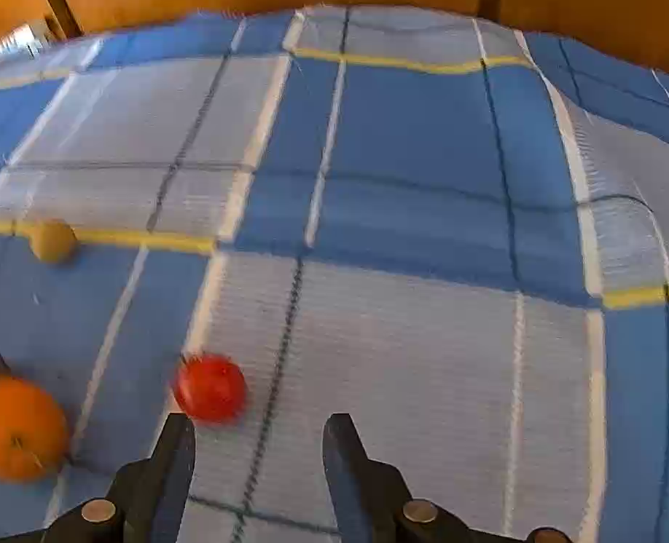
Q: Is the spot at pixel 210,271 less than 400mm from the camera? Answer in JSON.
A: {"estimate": true}
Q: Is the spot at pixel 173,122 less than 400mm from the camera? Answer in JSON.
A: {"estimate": true}
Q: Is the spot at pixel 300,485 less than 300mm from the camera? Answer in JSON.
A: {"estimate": true}
